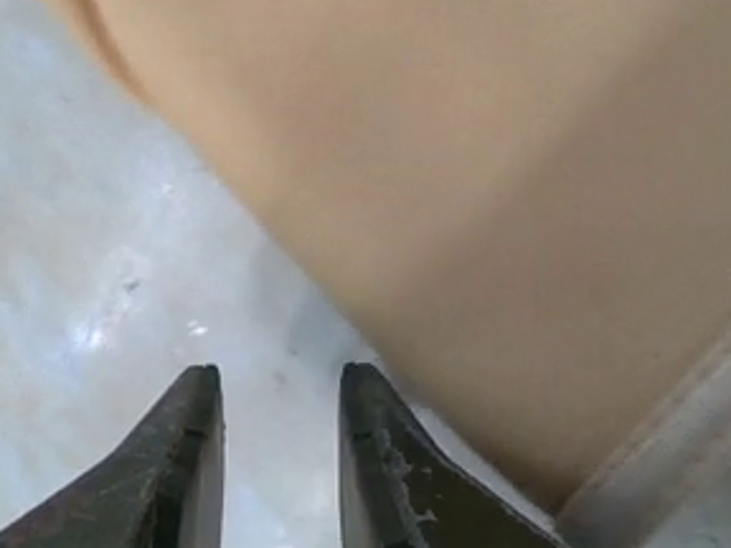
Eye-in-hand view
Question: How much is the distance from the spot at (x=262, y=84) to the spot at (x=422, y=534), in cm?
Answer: about 7.0 centimetres

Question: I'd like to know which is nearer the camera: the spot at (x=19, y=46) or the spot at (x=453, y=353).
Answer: the spot at (x=453, y=353)

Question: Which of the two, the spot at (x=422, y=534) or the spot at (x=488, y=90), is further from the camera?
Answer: the spot at (x=488, y=90)

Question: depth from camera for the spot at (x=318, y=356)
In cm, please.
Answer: about 16.0 centimetres

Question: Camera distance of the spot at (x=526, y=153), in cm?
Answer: about 12.4 centimetres

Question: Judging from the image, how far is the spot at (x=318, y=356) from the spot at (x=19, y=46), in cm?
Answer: about 7.0 centimetres

